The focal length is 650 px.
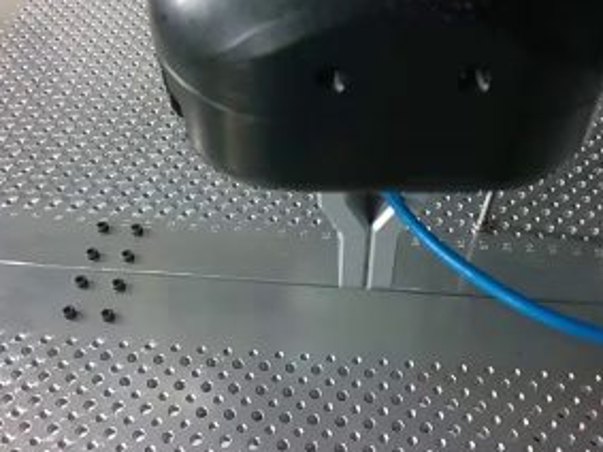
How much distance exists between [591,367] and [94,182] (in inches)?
18.14

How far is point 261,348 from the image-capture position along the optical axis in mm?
498

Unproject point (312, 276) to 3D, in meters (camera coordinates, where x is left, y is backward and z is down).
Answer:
(-0.009, -0.545, 0.042)

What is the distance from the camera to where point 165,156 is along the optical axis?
64.3cm

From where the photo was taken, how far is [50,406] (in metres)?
0.47

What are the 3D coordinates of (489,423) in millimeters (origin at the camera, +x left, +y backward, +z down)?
(-134, -457, 141)

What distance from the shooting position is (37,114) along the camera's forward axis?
2.249ft

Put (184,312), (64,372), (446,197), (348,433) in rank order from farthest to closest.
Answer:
(446,197), (184,312), (64,372), (348,433)

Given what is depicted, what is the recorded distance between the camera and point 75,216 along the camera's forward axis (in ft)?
1.93

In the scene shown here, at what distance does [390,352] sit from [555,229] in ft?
0.67

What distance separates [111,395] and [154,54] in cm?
42.9

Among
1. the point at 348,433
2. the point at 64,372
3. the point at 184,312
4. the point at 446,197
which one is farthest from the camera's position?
the point at 446,197

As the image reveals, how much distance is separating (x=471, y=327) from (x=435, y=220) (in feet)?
0.38

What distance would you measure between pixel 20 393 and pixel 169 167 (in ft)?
0.82

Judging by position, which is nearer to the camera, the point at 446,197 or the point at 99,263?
the point at 99,263

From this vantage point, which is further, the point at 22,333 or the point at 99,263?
the point at 99,263

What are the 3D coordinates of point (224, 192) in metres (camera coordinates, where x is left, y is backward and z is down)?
(0.072, -0.611, -0.031)

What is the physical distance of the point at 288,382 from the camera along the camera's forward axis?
47.8 centimetres

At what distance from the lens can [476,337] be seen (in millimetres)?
505

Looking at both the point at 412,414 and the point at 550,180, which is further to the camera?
the point at 550,180

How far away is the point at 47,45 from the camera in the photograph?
0.77 m

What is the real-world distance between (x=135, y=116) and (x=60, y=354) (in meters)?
0.28

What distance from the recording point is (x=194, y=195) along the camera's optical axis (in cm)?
60.8
